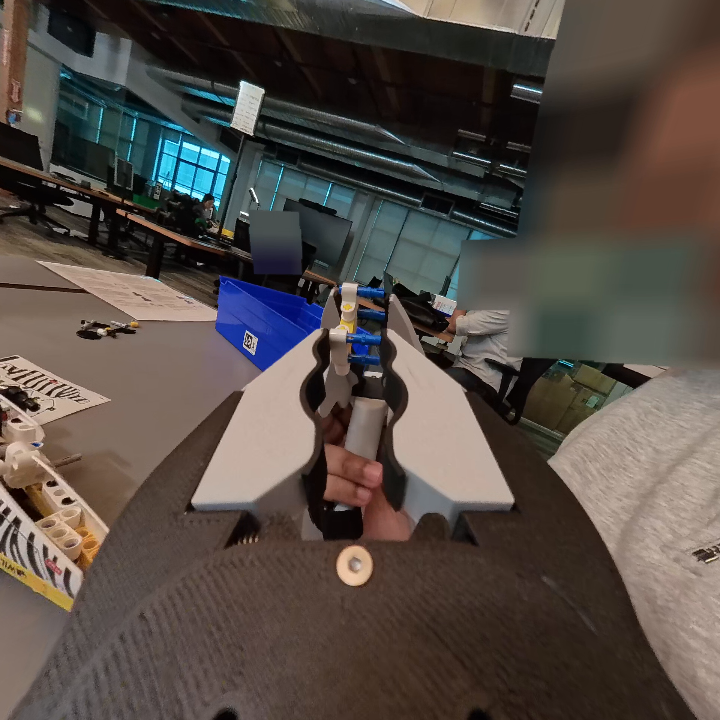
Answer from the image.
How far away from the viewer does the spot at (x=481, y=60) sit?
[A] 215 centimeters [B] 757 centimeters [C] 404 centimeters [D] 115 centimeters
Answer:
A
Need depth of the spot at (x=312, y=448) from the camera.
[A] 14 centimeters [B] 27 centimeters [C] 8 centimeters
Answer:
C
Is distance camera to the spot at (x=34, y=279) smaller than 21 centimeters?
[A] No [B] Yes
Answer:
A
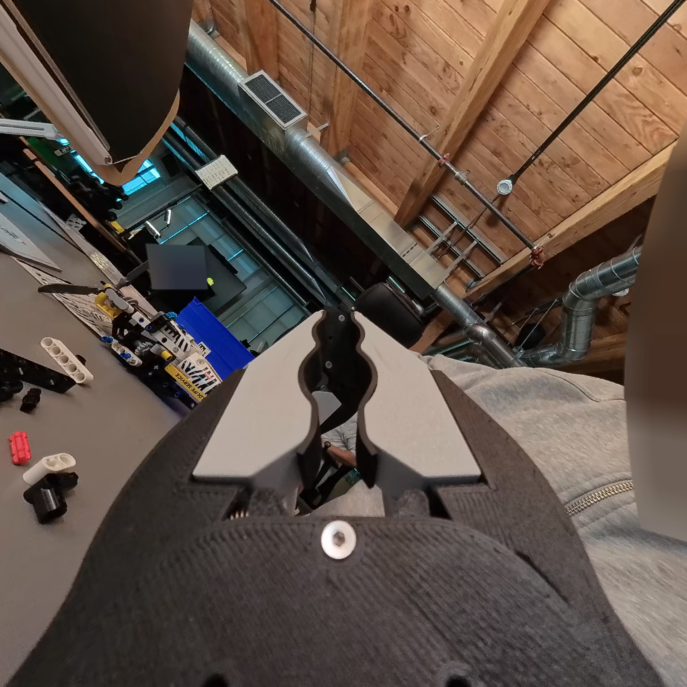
How far away from the viewer does the spot at (x=467, y=174) sit?
[A] 598 centimeters [B] 273 centimeters [C] 1309 centimeters [D] 125 centimeters
Answer:
B
Need depth of the spot at (x=499, y=171) from the camera.
[A] 416 centimeters [B] 254 centimeters
Answer:
B
Is distance camera to the spot at (x=515, y=258) smaller than 510 centimeters?
[A] Yes [B] No
Answer:
A
